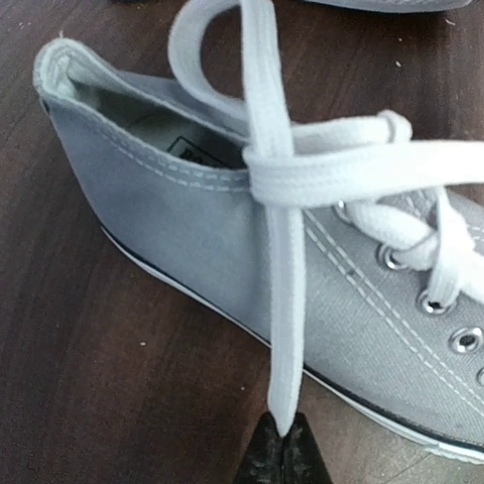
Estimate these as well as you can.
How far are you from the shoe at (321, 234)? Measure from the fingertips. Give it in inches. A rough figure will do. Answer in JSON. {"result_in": 2}
